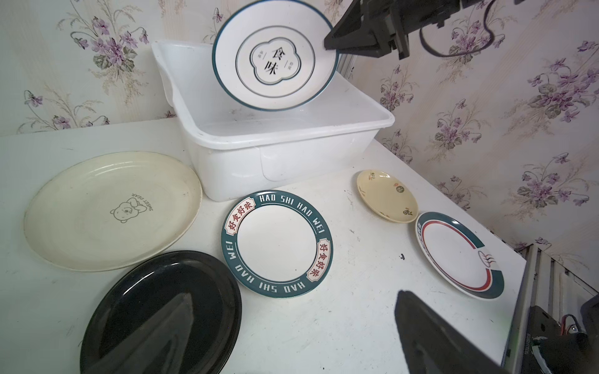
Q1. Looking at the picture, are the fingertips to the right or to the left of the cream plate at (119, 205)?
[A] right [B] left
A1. A

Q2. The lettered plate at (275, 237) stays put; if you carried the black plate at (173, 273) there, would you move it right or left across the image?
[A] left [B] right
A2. B

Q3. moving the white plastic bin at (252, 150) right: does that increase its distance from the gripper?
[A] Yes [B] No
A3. B

